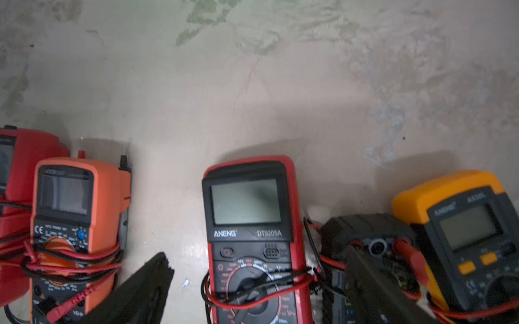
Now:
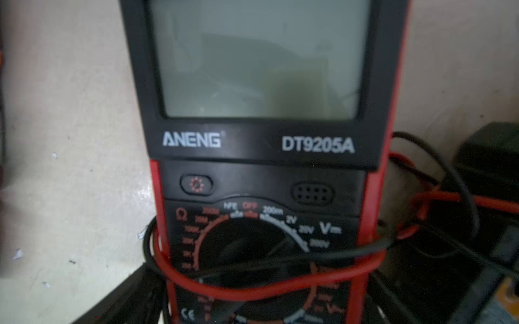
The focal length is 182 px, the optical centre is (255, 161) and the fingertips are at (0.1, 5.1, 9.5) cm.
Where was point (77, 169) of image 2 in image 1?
[154, 249]
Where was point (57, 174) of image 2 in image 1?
[145, 252]
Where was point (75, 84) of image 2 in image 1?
[156, 208]
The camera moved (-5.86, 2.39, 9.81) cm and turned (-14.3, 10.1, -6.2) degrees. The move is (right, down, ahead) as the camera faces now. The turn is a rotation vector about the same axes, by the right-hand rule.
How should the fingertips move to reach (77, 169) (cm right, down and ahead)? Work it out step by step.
Match in image 1: (154, 249)
Lens distortion: small
With the camera's turn undone = (154, 249) rotated by (14.3, -10.1, 6.2) degrees = (111, 192)
Parallax in x = 111 - 77 = 34 px
Pixels from centre = 111 - 255 = -144 px
Depth = (focal length * move right - pixels from centre * move ahead) / parallax = (182 * (-5.86) - (-144) * 9.81) / 34 = (-1066.52 - (-1412.64)) / 34 = 346.12 / 34 = 10.2 cm
Right of the camera = (x - centre x) * depth / focal length = (77 - 255) * 10.2 / 182 = -10.0 cm
Down from the camera = (y - centre y) * depth / focal length = (169 - 161) * 10.2 / 182 = 0.4 cm
Offset = (right, down, depth) - fingertips = (-10.0, 0.4, 10.2) - (0.1, 5.1, 9.5) = (-10.1, -4.7, 0.7) cm
Would the fingertips close on that exact spot? no
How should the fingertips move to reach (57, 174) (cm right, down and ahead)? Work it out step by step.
Match in image 1: (145, 252)
Lens distortion: small
With the camera's turn undone = (145, 252) rotated by (14.3, -10.1, 6.2) degrees = (100, 194)
Parallax in x = 100 - 57 = 43 px
Pixels from centre = 100 - 255 = -155 px
Depth = (focal length * move right - pixels from centre * move ahead) / parallax = (182 * (-5.86) - (-155) * 9.81) / 43 = (-1066.52 - (-1520.55)) / 43 = 454.03 / 43 = 10.6 cm
Right of the camera = (x - centre x) * depth / focal length = (57 - 255) * 10.6 / 182 = -11.5 cm
Down from the camera = (y - centre y) * depth / focal length = (174 - 161) * 10.6 / 182 = 0.8 cm
Offset = (right, down, depth) - fingertips = (-11.5, 0.8, 10.6) - (0.1, 5.1, 9.5) = (-11.6, -4.3, 1.1) cm
Would the fingertips close on that exact spot? no
